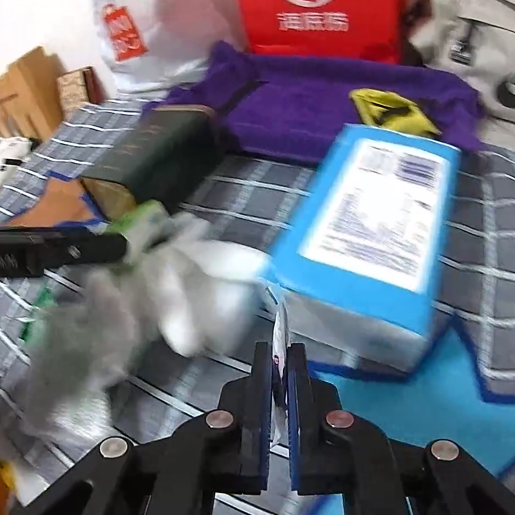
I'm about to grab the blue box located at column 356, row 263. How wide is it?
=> 0.083 meters
